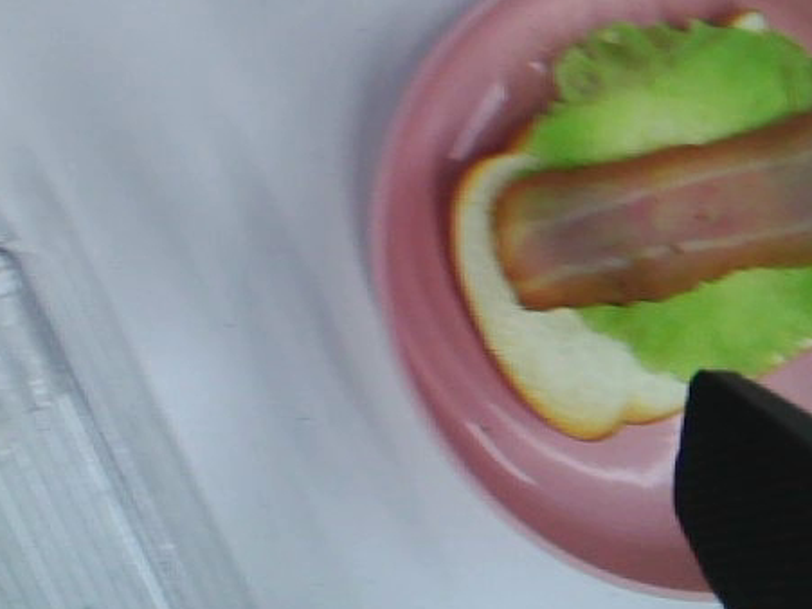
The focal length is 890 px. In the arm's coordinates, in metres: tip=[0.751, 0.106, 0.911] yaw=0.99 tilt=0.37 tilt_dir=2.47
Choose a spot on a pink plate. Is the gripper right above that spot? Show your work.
Pink plate: pixel (595, 501)
Spot straight below the gripper: (290, 298)
Error right in the picture ≈ 0.105 m
Error up in the picture ≈ -0.067 m
Picture right, in the arm's axes = (cos(yaw), sin(yaw)) = (cos(0.99), sin(0.99)) = (0.549, 0.836)
Picture up, in the arm's axes = (-sin(yaw), cos(yaw)) = (-0.836, 0.549)
Move = error right × picture right + error up × picture up = 0.105 × (0.549, 0.836) + (-0.067) × (-0.836, 0.549) = (0.114, 0.051) m
Target = tip + move = (0.751, 0.106) + (0.114, 0.051) = (0.865, 0.157) m
Length of the move = √(0.114² + 0.051²) = 0.125 m
Lined up (within 0.02 m)? 0.125 ≥ 0.02, so no
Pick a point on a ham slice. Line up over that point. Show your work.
Ham slice: pixel (802, 190)
Spot straight below the gripper: (290, 298)
Error right in the picture ≈ 0.163 m
Error up in the picture ≈ 0.039 m
Picture right, in the arm's axes = (cos(yaw), sin(yaw)) = (cos(0.99), sin(0.99)) = (0.549, 0.836)
Picture up, in the arm's axes = (-sin(yaw), cos(yaw)) = (-0.836, 0.549)
Move = error right × picture right + error up × picture up = 0.163 × (0.549, 0.836) + 0.039 × (-0.836, 0.549) = (0.057, 0.158) m
Target = tip + move = (0.751, 0.106) + (0.057, 0.158) = (0.808, 0.264) m
Length of the move = √(0.057² + 0.158²) = 0.168 m
Lined up before moving (within 0.02 m)? 0.168 ≥ 0.02, so no
